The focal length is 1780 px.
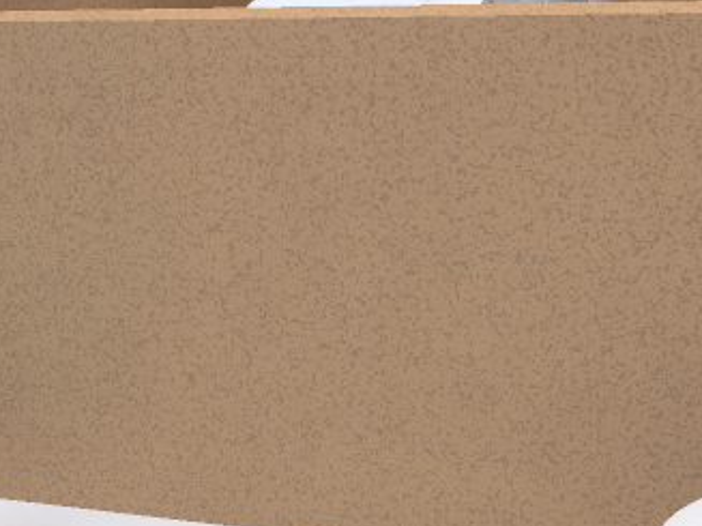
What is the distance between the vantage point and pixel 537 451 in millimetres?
521

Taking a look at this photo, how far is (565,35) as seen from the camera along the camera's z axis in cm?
46.3

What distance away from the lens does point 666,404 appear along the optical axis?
1.621 feet

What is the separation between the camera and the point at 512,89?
47.7cm

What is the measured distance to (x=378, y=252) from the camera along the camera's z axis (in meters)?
0.520

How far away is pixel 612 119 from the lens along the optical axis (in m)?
0.466

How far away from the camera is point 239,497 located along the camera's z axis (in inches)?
23.00
